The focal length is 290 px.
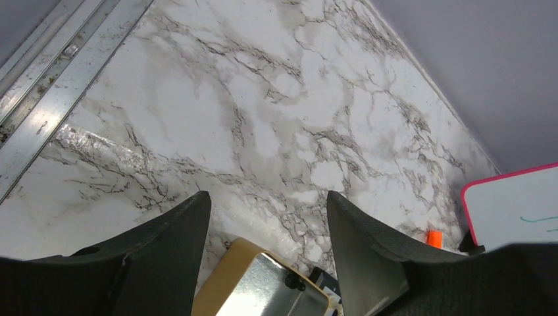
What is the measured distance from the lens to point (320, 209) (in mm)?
359

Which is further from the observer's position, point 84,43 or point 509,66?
point 509,66

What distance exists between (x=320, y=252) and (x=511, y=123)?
1.489 ft

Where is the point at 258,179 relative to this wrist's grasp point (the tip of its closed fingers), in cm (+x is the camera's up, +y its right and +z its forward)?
(-0.1, -1.8, 16.3)

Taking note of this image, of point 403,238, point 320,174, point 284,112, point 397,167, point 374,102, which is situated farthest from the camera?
point 397,167

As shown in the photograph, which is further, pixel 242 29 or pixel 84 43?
pixel 242 29

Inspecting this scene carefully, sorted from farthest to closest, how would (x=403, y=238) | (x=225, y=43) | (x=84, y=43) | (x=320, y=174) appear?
(x=320, y=174), (x=225, y=43), (x=84, y=43), (x=403, y=238)

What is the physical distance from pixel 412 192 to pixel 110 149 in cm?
42.7

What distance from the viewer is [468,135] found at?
56.5cm

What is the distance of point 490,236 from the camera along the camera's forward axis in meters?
0.518

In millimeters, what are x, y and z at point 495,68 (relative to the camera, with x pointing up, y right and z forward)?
(144, 330, 436)

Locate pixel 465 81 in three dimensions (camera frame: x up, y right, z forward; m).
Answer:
(0.136, 0.316, 0.485)

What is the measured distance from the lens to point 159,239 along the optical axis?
85mm

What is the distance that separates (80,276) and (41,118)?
0.755ft

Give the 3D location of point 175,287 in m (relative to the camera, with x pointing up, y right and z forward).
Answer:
(-0.043, -0.036, 0.097)

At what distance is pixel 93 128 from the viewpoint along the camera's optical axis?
0.760 ft

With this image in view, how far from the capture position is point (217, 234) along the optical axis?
0.287 metres

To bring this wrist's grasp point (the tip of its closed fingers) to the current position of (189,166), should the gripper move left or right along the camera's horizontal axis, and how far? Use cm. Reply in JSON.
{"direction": "left", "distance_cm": 8.1}

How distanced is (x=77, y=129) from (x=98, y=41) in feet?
0.256

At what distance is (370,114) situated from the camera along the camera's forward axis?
0.411m

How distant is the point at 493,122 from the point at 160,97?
0.592m

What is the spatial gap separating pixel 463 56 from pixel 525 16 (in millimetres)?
92

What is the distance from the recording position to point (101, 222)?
0.768 feet

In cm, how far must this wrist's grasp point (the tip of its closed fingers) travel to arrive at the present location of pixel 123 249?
8.2

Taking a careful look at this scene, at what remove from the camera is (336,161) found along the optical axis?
374mm

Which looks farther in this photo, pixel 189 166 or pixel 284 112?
pixel 284 112

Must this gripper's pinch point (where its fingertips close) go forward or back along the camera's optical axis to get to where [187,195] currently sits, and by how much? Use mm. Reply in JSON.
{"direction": "forward", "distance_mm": 123}
